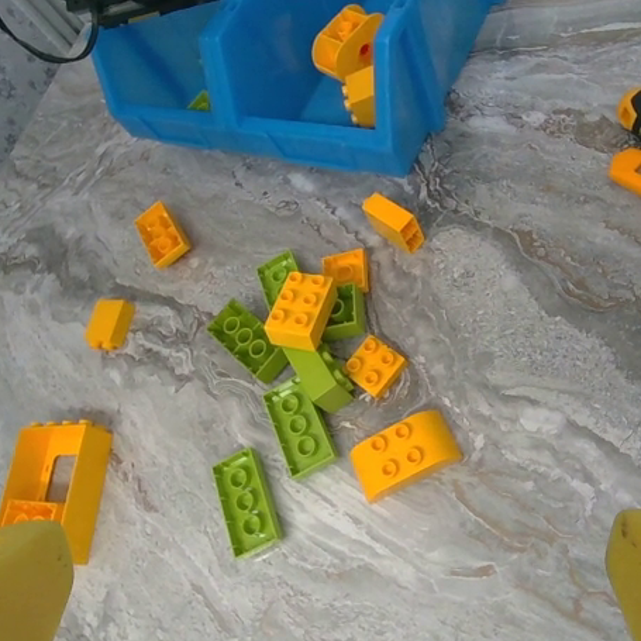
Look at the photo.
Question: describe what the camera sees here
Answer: Orange and green toy building blocks are scattered on a grey marbled surface, with a blue divided bin at the top and yellowish gripper fingers at the bottom corners.

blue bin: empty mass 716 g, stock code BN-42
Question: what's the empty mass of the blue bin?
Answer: The blue bin's empty mass is 716 g.

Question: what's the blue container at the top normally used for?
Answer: storing and sorting small parts

Question: Straight-line distance, gripper fingertips to the large orange block @ <54, 481>? [cm]
Answer: around 41.7 cm

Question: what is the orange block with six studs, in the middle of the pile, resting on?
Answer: green blocks

